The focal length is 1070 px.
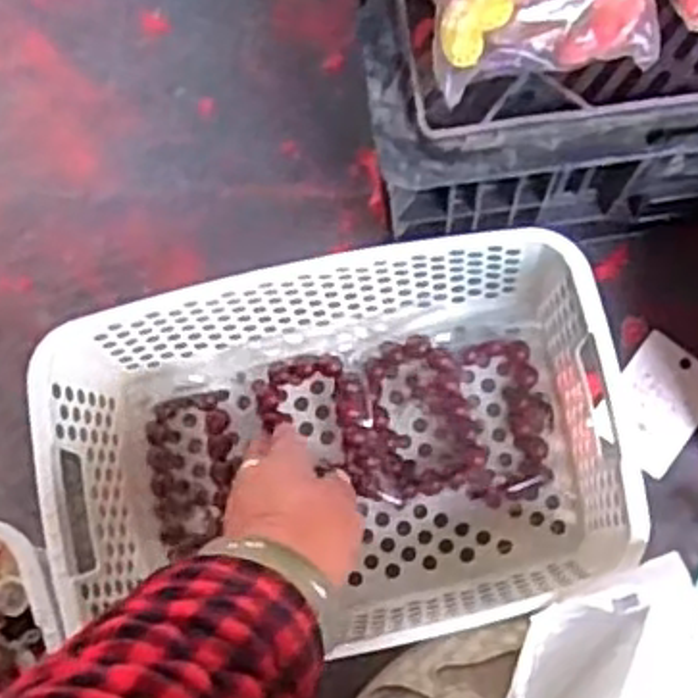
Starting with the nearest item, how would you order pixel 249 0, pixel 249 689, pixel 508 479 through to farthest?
pixel 249 689 → pixel 508 479 → pixel 249 0

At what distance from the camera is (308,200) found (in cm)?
67.1

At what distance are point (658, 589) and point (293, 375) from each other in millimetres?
246

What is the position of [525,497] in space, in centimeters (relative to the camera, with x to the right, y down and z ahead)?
(10.5, 8.8, 62.6)

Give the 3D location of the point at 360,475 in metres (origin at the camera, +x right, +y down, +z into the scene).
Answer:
(0.007, 0.075, 0.629)

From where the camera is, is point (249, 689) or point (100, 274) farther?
point (100, 274)

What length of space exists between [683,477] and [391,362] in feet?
0.620

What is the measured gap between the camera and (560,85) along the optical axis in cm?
47.3

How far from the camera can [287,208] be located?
2.209 feet

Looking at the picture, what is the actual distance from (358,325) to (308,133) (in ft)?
0.421

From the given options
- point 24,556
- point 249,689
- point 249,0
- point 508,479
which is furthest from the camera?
point 249,0

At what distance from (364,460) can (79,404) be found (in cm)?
16.0

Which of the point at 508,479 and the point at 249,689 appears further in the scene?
the point at 508,479

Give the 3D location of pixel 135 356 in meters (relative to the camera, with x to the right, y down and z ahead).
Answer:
(-0.117, 0.005, 0.607)

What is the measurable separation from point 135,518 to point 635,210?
0.340 meters

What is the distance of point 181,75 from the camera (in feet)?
2.251

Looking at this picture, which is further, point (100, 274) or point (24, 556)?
point (100, 274)

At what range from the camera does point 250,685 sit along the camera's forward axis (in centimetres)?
39.7

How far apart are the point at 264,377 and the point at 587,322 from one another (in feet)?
0.658

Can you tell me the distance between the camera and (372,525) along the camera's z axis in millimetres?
632

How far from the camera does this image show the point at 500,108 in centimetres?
47.8

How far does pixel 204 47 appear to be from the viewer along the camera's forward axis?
2.257 ft

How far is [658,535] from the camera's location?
0.623 m
